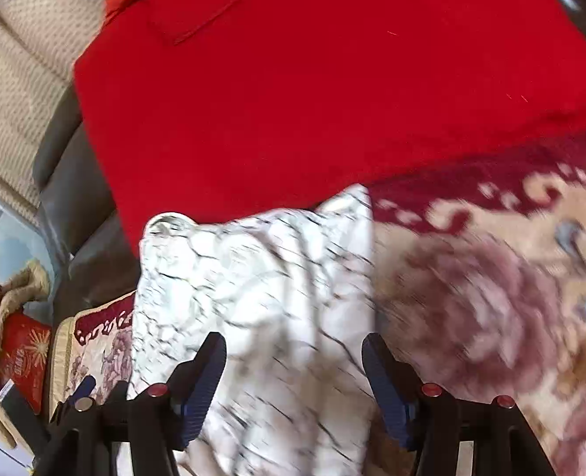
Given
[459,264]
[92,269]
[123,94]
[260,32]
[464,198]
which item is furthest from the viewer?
[92,269]

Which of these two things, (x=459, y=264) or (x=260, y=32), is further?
(x=260, y=32)

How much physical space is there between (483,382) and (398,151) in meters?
0.261

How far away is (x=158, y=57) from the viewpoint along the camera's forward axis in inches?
13.01

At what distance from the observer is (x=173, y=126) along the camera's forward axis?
0.364m

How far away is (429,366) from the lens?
0.149m

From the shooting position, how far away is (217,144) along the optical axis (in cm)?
36.0

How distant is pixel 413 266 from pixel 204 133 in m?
0.325

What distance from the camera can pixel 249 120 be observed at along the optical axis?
1.101 ft

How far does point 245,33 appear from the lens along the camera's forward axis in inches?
11.29

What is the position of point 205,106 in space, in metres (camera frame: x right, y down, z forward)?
(-0.124, -0.192, 0.344)

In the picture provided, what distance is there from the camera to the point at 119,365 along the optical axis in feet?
1.218

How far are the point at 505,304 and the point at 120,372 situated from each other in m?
0.542

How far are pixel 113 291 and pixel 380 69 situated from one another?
0.692m

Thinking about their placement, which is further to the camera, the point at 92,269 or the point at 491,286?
the point at 92,269

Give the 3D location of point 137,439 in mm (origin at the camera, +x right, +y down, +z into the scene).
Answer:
(-41, 51, 47)

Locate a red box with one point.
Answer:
[25,353]

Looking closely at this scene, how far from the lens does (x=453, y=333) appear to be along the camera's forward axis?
0.160m
